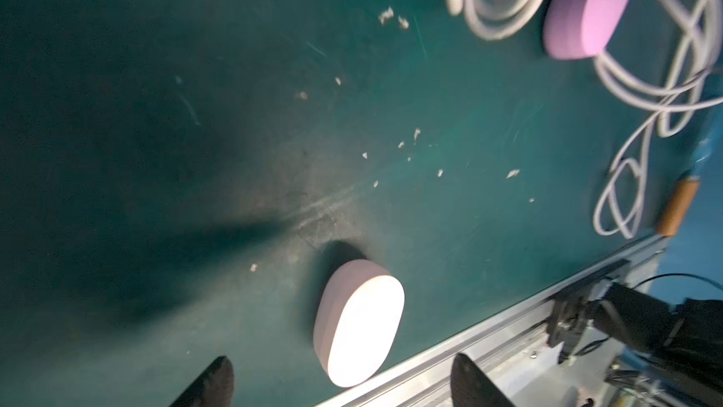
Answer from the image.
How far should I advance the hand so its fingertips are level with the lilac headset case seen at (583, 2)?
approx. 128 mm
How far is the lilac headset case from the tool's pointing line, up or down, in the wrist camera image?
up: 110 mm
How big is the sideways gap from the hand to the lilac headset case, and which way?
right: 138 mm
